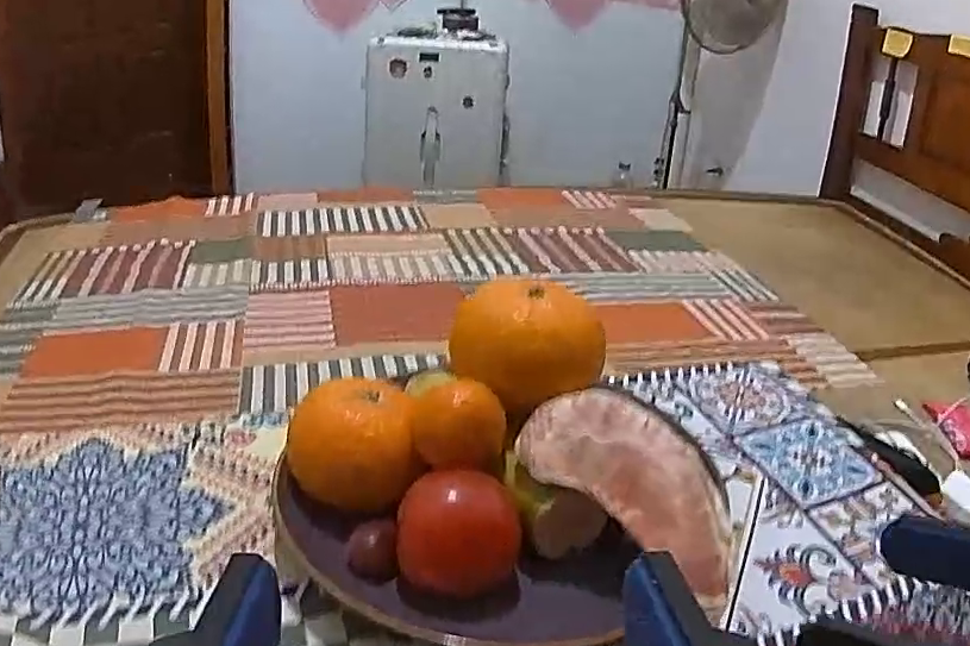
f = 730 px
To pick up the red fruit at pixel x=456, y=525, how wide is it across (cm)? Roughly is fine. About 4 cm.
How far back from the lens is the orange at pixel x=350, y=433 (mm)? Its depth is about 289 mm.
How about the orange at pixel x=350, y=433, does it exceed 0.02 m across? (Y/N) Y
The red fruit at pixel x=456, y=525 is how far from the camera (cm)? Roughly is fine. About 25 cm from the camera.
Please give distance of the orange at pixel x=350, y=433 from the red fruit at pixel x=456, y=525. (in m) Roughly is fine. Close to 0.06 m.
